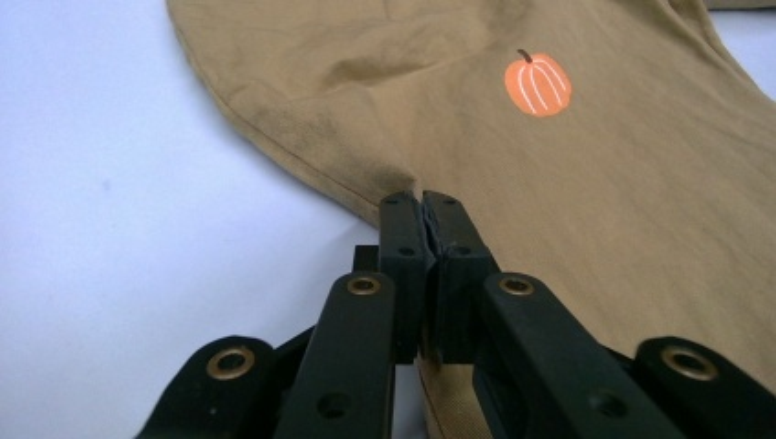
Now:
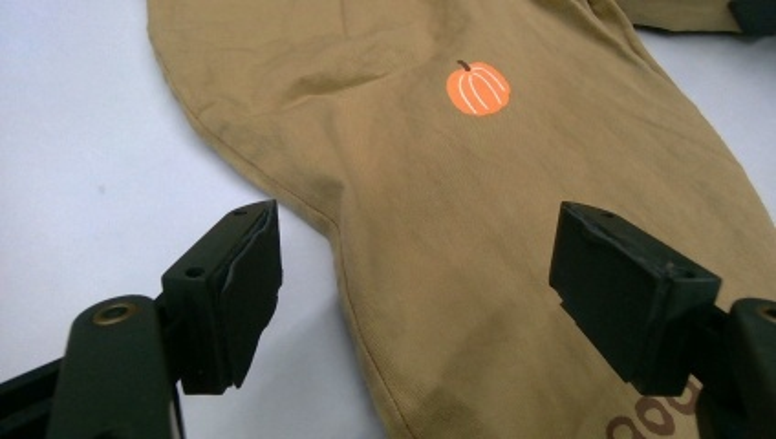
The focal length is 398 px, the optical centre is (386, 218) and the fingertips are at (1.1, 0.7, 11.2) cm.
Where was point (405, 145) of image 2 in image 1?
[454, 144]
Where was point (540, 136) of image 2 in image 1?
[606, 144]
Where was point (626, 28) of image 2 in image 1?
[706, 25]
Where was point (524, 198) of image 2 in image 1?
[588, 213]
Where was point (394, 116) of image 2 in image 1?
[442, 109]
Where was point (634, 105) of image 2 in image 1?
[715, 115]
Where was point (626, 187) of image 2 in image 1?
[712, 209]
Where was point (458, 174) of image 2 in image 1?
[513, 182]
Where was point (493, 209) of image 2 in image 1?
[551, 225]
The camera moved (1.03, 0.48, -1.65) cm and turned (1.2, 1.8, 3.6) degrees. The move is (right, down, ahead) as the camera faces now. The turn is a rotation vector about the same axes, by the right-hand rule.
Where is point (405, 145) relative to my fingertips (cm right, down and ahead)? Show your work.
In image 1: (454, 144)
Lens distortion: small
Corrected for the turn = (454, 144) rotated by (-1.2, -1.8, -3.6) degrees = (437, 149)
Parallax in x = 437 − 405 = 32 px
Pixels from centre = 437 − 386 = 51 px
Depth = (focal length × move right − pixels from centre × move ahead) ÷ parallax = (398 × 1.03 − 51 × (-1.65)) ÷ 32 = (409.94 − (-84.15)) ÷ 32 = 494.09 ÷ 32 = 15.4 cm
Right of the camera = (x − centre x) × depth ÷ focal length = (405 − 386) × 15.4 ÷ 398 = 0.7 cm
Down from the camera = (y − centre y) × depth ÷ focal length = (145 − 218) × 15.4 ÷ 398 = -2.8 cm
Offset = (right, down, depth) − fingertips = (0.7, -2.8, 15.4) − (1.1, 0.7, 11.2) = (-0.4, -3.5, 4.2) cm
Between the fingers? no
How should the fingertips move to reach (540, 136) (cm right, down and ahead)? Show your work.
In image 1: (606, 144)
Lens distortion: small
Corrected for the turn = (606, 144) rotated by (-1.2, -1.8, -3.6) degrees = (584, 141)
Parallax in x = 584 − 540 = 44 px
Pixels from centre = 584 − 386 = 198 px
Depth = (focal length × move right − pixels from centre × move ahead) ÷ parallax = (398 × 1.03 − 198 × (-1.65)) ÷ 44 = (409.94 − (-326.7)) ÷ 44 = 736.64 ÷ 44 = 16.7 cm
Right of the camera = (x − centre x) × depth ÷ focal length = (540 − 386) × 16.7 ÷ 398 = 6.5 cm
Down from the camera = (y − centre y) × depth ÷ focal length = (136 − 218) × 16.7 ÷ 398 = -3.4 cm
Offset = (right, down, depth) − fingertips = (6.5, -3.4, 16.7) − (1.1, 0.7, 11.2) = (5.4, -4.1, 5.5) cm
Between the fingers? no
